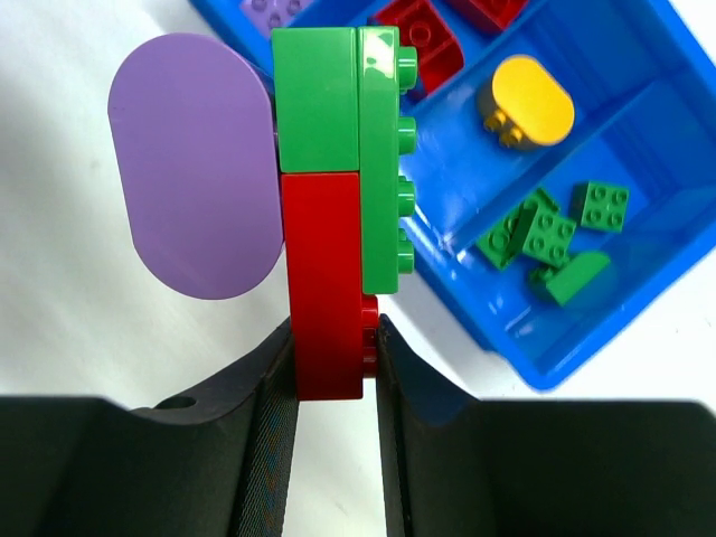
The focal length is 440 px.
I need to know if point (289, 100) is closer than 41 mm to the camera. no
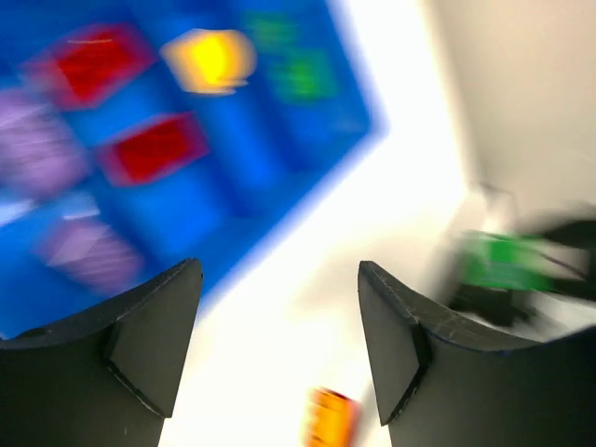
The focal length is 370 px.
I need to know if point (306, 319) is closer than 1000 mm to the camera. yes
